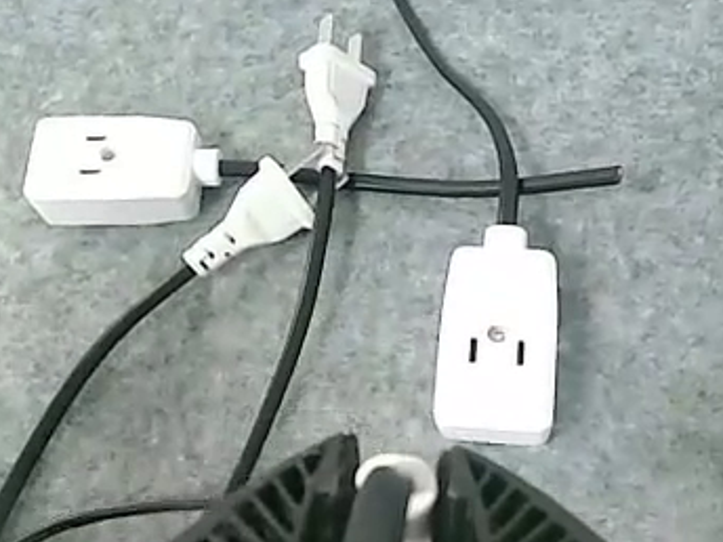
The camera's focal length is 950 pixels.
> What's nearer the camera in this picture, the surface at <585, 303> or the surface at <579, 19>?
The surface at <585, 303>
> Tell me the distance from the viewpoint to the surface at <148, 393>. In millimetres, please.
Roughly 282 mm
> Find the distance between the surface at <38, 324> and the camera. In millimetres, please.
Roughly 303 mm
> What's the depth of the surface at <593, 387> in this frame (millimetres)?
Roughly 246 mm
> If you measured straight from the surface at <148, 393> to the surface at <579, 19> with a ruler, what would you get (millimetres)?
Roughly 176 mm
